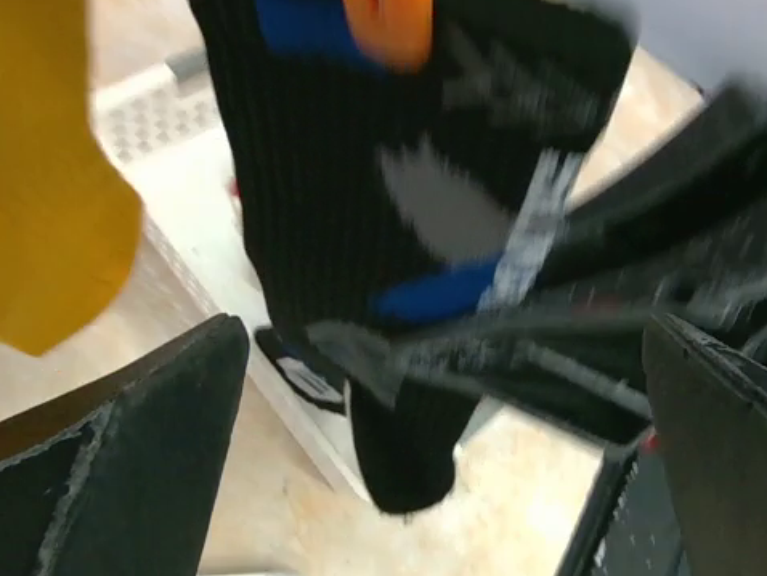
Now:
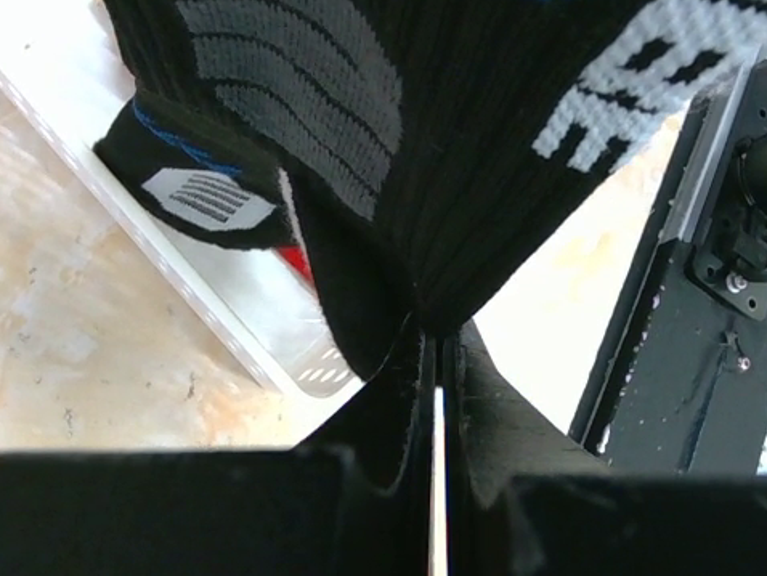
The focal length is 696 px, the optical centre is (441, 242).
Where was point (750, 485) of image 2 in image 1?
on the gripper
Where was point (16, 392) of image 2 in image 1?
hidden
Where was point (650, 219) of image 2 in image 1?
hidden
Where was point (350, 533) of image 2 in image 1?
on the gripper
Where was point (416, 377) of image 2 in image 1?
on the gripper
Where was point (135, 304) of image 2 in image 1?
[251, 426]
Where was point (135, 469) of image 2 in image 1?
on the gripper
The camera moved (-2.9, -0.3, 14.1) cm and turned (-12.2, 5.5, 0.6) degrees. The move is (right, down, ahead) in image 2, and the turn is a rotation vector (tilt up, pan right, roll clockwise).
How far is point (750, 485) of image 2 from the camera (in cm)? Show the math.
Match in image 1: it moves with the camera, so can't triangulate
Depth ≈ 3.2 cm
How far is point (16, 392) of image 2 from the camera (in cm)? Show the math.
Match in image 1: hidden, so can't triangulate
Depth ≈ 28.4 cm
